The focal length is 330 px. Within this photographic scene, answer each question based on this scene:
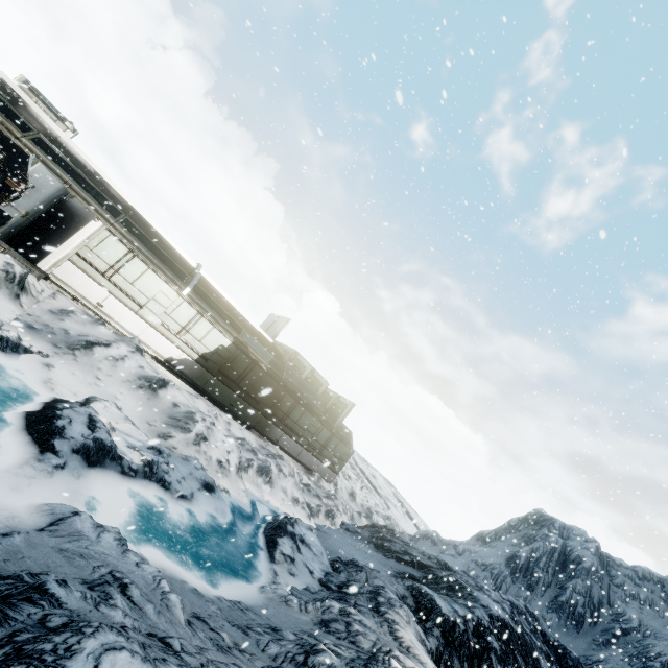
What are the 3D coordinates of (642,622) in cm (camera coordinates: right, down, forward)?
(2071, 1937, 2242)

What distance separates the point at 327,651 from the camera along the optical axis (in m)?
4.27

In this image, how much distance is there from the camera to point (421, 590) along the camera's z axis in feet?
33.4

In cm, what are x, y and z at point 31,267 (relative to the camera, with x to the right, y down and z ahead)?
(-1028, -225, 1136)

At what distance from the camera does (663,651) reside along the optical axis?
18.8 metres

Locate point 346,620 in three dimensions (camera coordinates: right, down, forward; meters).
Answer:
(0.24, 5.69, 6.64)

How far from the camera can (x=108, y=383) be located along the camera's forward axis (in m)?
9.48

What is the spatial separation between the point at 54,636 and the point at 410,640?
7.31m

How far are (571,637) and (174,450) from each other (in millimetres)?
28496

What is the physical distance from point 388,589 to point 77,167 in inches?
756

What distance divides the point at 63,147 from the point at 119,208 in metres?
2.81

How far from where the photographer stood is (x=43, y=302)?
10734 mm

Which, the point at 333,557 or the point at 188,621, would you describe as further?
the point at 333,557

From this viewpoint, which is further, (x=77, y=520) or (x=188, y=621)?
(x=77, y=520)

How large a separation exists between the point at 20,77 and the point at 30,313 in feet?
42.9

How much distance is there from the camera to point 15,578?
2.69 m

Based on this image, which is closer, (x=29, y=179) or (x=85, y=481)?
(x=85, y=481)

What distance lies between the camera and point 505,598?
16.9m

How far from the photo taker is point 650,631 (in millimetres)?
21828

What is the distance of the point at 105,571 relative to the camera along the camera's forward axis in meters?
3.76

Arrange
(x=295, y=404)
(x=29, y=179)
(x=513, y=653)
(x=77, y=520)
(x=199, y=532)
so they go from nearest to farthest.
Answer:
(x=77, y=520)
(x=199, y=532)
(x=513, y=653)
(x=29, y=179)
(x=295, y=404)

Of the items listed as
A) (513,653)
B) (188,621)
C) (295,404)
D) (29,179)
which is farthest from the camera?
(295,404)

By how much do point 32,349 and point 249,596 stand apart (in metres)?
7.62
